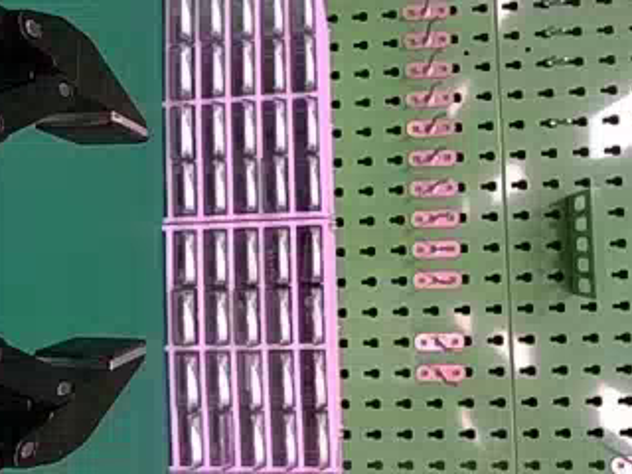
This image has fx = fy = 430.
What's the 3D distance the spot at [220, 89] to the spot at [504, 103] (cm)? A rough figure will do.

45

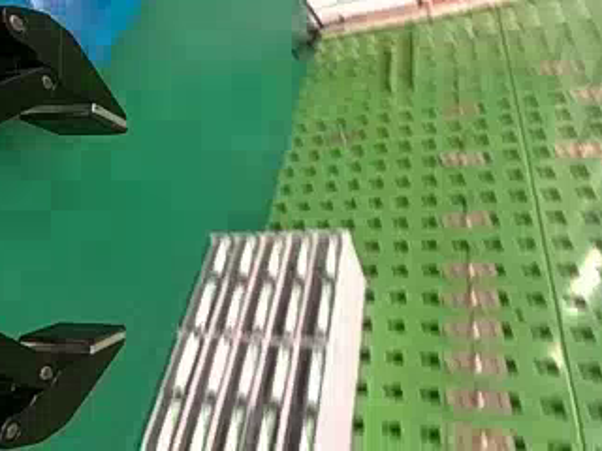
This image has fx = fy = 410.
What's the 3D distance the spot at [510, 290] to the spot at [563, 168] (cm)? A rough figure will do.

26

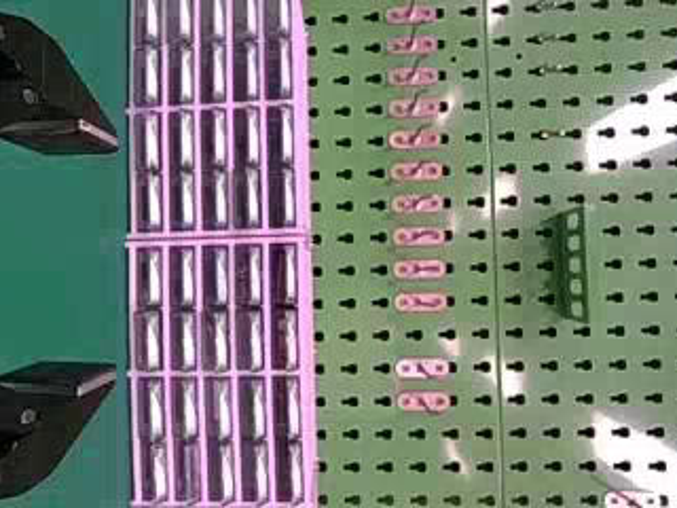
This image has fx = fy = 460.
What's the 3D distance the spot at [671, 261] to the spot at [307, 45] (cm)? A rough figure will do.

64

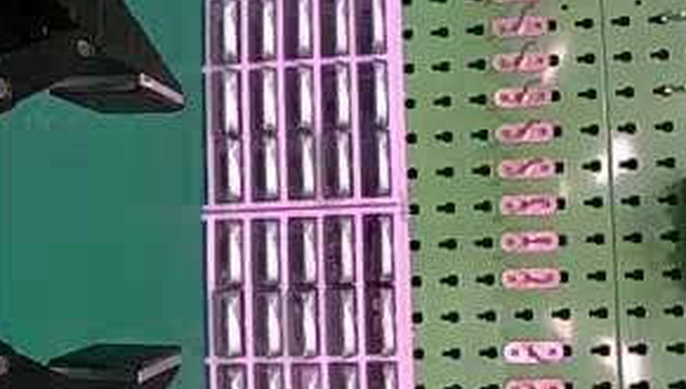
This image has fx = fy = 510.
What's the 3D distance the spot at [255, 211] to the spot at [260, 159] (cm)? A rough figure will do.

6

